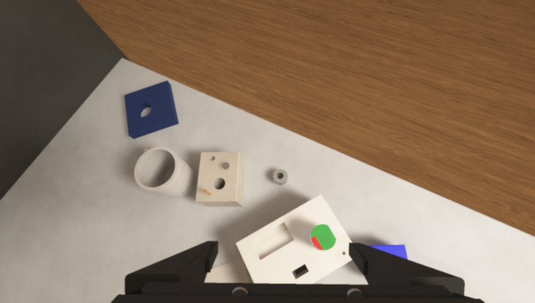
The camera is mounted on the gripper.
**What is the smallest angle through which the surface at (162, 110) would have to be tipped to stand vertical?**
90 deg

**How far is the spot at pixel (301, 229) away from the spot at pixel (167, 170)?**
29 cm

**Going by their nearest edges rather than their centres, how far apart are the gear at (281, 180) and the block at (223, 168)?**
6 cm

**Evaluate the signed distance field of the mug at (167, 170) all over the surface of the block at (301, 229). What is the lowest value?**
14 cm

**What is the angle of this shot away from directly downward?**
22 deg

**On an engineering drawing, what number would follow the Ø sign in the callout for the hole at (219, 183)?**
2 cm

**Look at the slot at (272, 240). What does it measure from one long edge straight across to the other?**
3 cm

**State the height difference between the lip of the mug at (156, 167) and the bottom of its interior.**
8 cm

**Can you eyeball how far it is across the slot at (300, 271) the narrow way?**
1 cm

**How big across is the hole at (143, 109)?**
3 cm

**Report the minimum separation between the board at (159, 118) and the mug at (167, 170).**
7 cm

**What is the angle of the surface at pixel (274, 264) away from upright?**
90 deg

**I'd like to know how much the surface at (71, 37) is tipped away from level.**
90 deg

